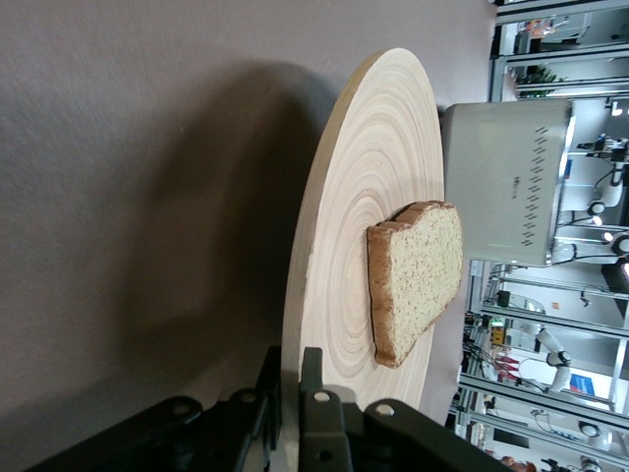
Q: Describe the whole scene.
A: The view is turned on its side and shows a black gripper at the edge of a round, light wooden board with a slice of bread on it. A pale box-shaped object with a row of zigzag marks stands next to the board on a plain greyish-brown surface. Behind them is a bright room with metal frames and several robot arms.
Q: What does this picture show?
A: A black gripper is at the edge of a round wooden board holding a slice of bread, with a pale box-shaped object and a robot workspace beyond.
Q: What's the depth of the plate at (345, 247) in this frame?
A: That's 234 mm.
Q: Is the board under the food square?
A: No, the board is round.
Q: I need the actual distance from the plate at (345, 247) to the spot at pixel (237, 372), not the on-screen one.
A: Around 95 mm, point to point.
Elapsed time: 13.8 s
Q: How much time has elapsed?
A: 13.8 seconds have elapsed.
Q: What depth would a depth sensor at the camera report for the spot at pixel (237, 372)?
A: 205 mm, roughly.
